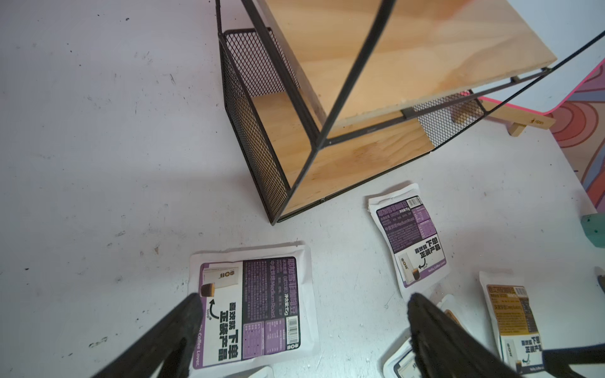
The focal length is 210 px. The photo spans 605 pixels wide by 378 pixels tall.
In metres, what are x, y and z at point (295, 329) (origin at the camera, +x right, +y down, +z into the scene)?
(-0.007, 0.133, 0.209)

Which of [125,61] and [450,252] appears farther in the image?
[450,252]

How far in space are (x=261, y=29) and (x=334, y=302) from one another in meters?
0.242

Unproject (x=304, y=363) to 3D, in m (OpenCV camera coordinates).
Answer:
(0.002, 0.163, 0.207)

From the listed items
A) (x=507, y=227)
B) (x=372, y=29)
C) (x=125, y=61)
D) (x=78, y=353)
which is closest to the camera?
(x=372, y=29)

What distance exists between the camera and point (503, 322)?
26.9 cm

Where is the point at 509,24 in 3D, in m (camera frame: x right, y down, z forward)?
(0.203, -0.149, 0.207)

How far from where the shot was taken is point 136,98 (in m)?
0.249

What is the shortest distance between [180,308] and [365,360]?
0.223 m

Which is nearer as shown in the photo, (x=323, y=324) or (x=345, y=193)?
(x=323, y=324)

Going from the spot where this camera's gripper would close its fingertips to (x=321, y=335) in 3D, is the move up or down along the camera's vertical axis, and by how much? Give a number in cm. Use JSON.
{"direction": "down", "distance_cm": 9.6}

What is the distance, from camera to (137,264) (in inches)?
7.74

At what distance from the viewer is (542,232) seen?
1.220ft

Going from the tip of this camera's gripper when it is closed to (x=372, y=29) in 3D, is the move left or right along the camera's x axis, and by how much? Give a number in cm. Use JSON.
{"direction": "right", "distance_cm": 2.1}

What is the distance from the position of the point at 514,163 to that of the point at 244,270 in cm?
53.4

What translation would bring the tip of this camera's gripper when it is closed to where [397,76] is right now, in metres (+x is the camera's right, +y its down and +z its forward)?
(0.056, -0.111, 0.030)

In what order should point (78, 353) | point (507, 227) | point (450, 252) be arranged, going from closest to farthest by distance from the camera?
point (78, 353) → point (450, 252) → point (507, 227)

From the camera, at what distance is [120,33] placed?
271 millimetres

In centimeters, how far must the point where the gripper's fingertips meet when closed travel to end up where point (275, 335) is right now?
13.8

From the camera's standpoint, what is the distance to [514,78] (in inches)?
7.48

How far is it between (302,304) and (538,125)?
540mm

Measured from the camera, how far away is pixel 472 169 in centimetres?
37.7

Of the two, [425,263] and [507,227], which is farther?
[507,227]

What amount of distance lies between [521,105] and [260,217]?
1.667 feet

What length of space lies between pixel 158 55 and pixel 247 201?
21.8 centimetres

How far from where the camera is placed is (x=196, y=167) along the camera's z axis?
24.2cm

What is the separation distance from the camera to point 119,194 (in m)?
0.211
